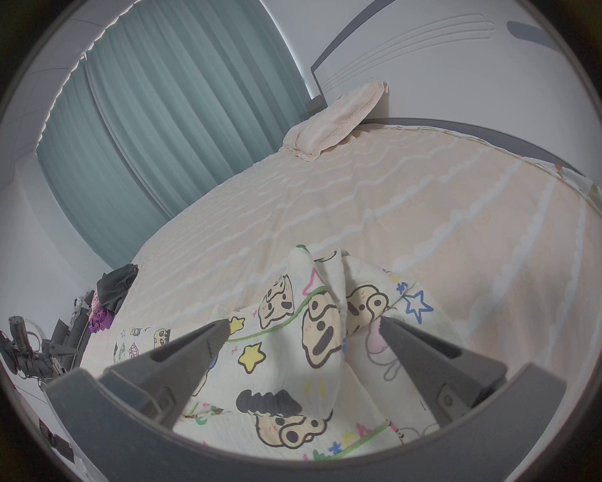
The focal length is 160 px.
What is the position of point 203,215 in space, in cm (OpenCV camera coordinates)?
(-42.9, -11.8, 64.3)

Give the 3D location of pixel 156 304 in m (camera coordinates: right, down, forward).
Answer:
(-0.332, 0.143, 0.281)

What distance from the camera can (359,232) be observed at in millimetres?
185

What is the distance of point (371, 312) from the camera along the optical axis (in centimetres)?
10.9

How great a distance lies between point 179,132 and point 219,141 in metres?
0.377

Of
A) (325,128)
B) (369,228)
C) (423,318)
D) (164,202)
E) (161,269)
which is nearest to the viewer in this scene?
(423,318)

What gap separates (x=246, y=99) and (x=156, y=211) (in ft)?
4.589

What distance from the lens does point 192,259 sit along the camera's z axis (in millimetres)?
353

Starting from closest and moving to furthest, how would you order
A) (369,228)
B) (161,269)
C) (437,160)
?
(369,228)
(437,160)
(161,269)

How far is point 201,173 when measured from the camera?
4.198 feet

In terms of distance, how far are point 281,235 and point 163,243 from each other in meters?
0.808

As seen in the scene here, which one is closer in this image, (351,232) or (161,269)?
(351,232)

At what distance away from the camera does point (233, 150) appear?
4.088 feet

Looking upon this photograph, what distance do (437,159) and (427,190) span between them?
11.7 cm

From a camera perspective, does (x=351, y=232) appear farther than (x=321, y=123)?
No

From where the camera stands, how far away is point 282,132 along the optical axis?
1312 millimetres

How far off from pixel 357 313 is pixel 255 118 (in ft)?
5.127

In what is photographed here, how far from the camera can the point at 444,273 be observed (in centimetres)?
11.0

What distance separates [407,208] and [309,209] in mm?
153

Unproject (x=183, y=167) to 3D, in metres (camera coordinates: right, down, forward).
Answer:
(-1.068, -0.675, 1.201)

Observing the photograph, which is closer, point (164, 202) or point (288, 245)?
point (288, 245)

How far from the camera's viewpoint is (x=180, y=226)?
2.447 ft

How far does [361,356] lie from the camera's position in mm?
98
